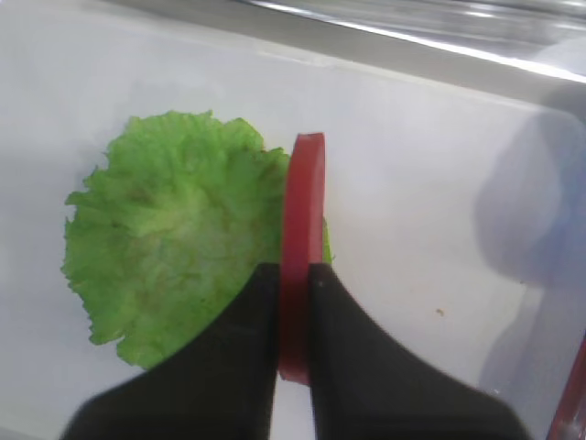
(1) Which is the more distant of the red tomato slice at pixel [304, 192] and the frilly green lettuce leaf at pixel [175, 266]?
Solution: The farther one is the frilly green lettuce leaf.
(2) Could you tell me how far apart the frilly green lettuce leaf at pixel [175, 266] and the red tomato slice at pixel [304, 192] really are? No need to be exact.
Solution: Just about 13 centimeters.
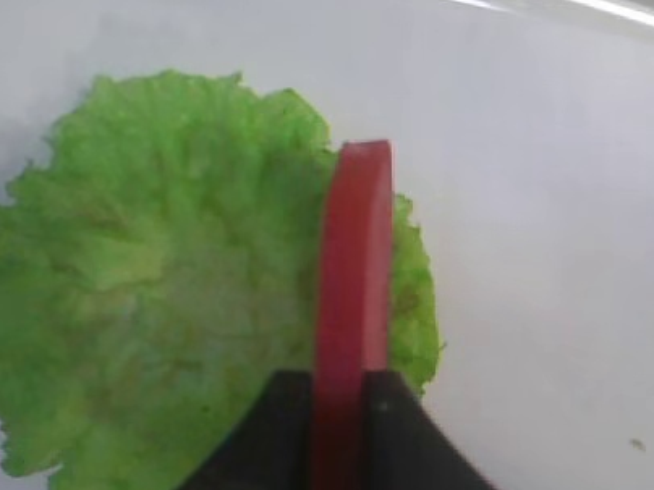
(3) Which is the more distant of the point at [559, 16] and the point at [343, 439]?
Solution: The farther one is the point at [559, 16].
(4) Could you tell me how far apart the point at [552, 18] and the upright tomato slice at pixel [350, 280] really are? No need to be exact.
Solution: Just about 12 centimeters.
